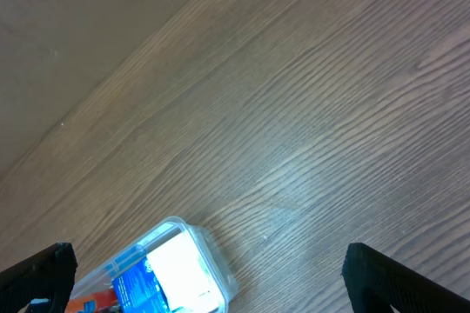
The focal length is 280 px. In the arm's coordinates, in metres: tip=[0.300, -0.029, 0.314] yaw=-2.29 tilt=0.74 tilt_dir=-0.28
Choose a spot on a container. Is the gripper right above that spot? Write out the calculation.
Container: at (97, 282)
Where the gripper would land: (292, 230)
Gap right in the picture ≈ -0.288 m
Gap up in the picture ≈ -0.079 m
Picture right, in the arm's axes = (cos(yaw), sin(yaw)) = (cos(-2.29), sin(-2.29)) = (-0.659, -0.752)
Picture up, in the arm's axes = (-sin(yaw), cos(yaw)) = (0.752, -0.659)
Move = gap right × picture right + gap up × picture up = -0.288 × (-0.659, -0.752) + (-0.079) × (0.752, -0.659) = (0.130, 0.269) m
Goal = tip + move = (0.300, -0.029) + (0.130, 0.269) = (0.430, 0.240) m
Length of the move = √(0.130² + 0.269²) = 0.299 m
Lined up (within 0.02 m)? 0.299 ≥ 0.02, so no
